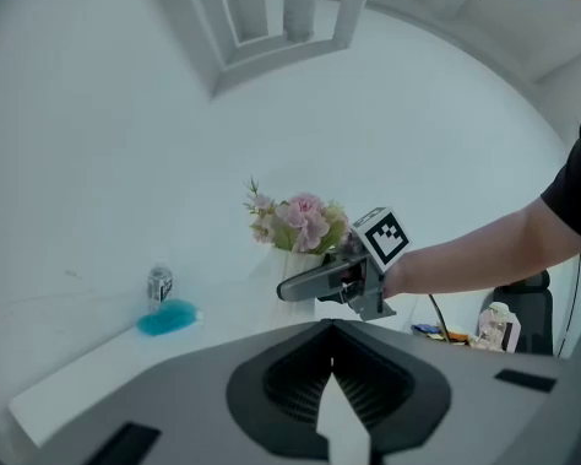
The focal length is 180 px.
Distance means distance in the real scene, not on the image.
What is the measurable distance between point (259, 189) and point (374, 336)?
601mm

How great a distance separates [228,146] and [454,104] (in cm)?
109.3

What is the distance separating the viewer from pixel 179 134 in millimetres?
557

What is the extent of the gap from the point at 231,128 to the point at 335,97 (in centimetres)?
42.2

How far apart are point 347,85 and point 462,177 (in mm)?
657

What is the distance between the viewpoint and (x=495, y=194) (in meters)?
0.576

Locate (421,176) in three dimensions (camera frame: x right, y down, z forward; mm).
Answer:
(506, -226, 595)

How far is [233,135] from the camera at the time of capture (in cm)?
64.1

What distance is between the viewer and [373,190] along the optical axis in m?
0.603

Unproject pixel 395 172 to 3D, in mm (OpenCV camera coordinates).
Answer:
(386, -229, 600)

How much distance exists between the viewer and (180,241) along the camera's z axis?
0.633 metres

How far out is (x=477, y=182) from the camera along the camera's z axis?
58.2cm

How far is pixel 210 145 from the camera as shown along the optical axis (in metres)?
0.645

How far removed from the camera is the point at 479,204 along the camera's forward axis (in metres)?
0.580

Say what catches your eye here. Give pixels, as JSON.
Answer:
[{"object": "flowers", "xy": [300, 220]}]
